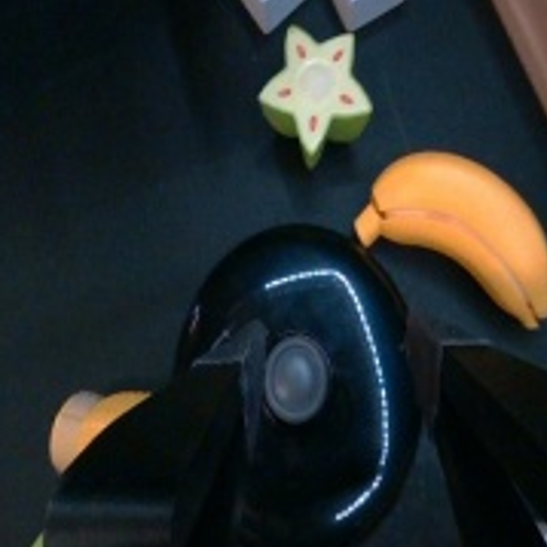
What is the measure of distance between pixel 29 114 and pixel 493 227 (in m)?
0.229

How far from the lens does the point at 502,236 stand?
0.647 ft

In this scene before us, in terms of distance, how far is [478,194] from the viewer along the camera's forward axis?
0.200 m

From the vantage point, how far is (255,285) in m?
0.212

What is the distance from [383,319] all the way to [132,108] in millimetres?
149

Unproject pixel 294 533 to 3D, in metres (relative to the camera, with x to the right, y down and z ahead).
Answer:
(0.009, 0.079, 0.194)

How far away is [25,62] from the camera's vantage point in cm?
26.0

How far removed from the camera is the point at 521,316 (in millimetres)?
203

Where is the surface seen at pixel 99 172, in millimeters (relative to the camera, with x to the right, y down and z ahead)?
(-85, -37, 243)

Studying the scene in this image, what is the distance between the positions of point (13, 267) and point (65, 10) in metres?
0.109

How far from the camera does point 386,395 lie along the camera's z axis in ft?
0.659

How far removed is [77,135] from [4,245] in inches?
2.07

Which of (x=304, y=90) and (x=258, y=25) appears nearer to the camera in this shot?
(x=304, y=90)

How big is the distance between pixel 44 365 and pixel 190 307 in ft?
0.227

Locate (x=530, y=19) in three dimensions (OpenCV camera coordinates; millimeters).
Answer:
(127, -94, 227)

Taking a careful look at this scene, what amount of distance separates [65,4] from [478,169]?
223 mm

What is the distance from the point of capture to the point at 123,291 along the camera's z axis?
0.752ft

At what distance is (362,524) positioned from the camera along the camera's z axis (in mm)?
194

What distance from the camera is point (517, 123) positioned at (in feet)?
0.770

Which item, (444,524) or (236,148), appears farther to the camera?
(236,148)

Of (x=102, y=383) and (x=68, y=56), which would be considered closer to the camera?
(x=102, y=383)
